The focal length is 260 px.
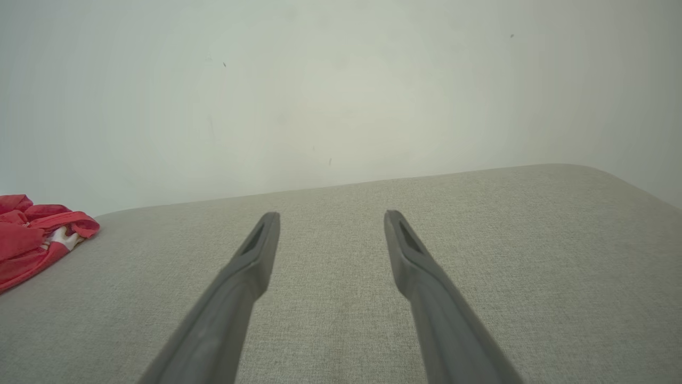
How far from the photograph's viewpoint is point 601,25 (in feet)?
1.432

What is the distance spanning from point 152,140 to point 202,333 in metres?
0.780

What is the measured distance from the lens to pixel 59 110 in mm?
648

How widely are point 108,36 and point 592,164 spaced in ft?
3.632

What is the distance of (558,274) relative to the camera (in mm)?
221

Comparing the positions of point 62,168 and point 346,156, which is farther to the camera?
point 62,168

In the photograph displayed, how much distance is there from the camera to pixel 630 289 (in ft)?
0.650

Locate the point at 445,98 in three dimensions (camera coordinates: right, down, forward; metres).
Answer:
(0.213, -0.236, 0.532)

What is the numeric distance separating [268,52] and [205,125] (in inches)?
9.09

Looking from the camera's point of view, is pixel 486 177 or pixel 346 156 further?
pixel 346 156

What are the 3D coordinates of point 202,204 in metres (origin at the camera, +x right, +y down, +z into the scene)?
(-0.270, -0.018, 0.503)

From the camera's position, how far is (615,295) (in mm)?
196

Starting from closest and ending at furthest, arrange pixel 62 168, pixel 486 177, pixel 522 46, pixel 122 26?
pixel 486 177
pixel 522 46
pixel 122 26
pixel 62 168

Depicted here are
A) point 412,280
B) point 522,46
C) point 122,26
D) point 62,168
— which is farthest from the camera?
point 62,168

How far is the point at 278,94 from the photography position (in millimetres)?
570

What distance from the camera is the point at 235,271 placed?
7.9 cm

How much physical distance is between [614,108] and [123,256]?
90.6 cm

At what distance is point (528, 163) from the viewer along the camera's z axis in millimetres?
564

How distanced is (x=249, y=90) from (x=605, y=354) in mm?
670

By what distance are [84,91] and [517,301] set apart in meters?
0.963

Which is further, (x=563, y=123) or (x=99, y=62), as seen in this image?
(x=99, y=62)

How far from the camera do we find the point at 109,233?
445mm

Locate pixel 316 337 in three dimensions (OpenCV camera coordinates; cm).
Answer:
(-2.1, 10.0, 21.0)
